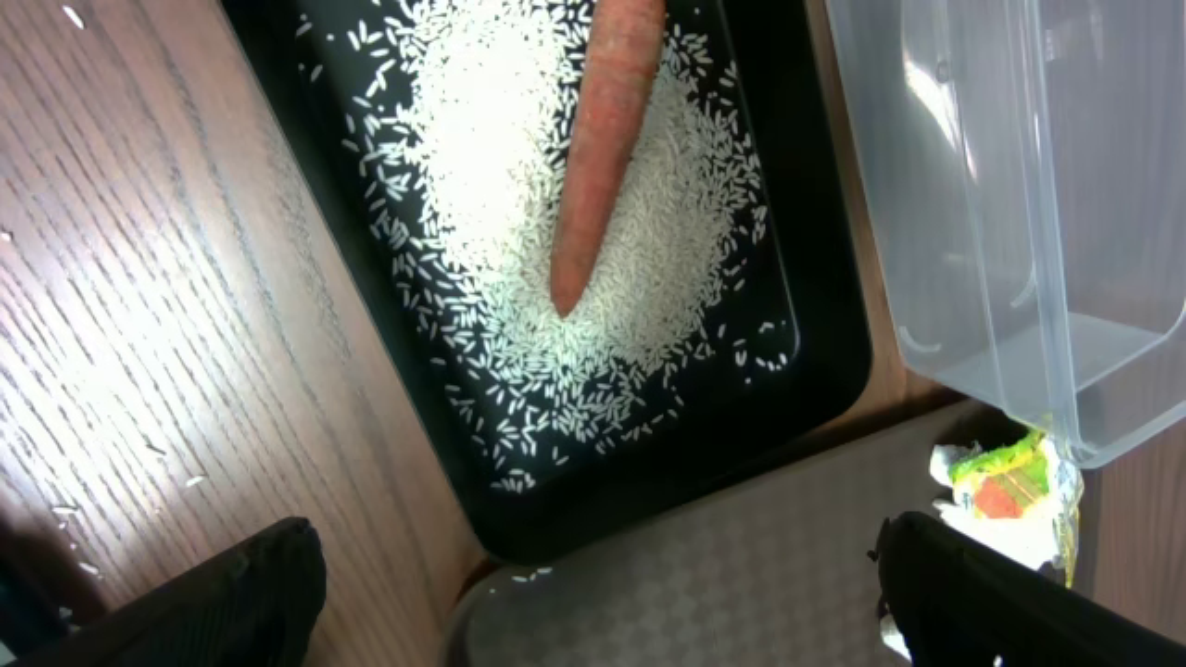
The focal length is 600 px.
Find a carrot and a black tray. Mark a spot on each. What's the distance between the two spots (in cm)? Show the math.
Carrot: at (601, 147), depth ≈ 22.9 cm
Black tray: at (814, 352), depth ≈ 29.5 cm
Offset in the image plane ≈ 13.2 cm
Depth offset = 29.5 − 22.9 = 6.6 cm
Distance = √(offset in the image plane² + depth offset²) = √(13.2² + 6.6²) = 14.8 cm
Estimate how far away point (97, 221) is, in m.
0.206
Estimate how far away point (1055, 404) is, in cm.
23.9
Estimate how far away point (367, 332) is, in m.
0.242
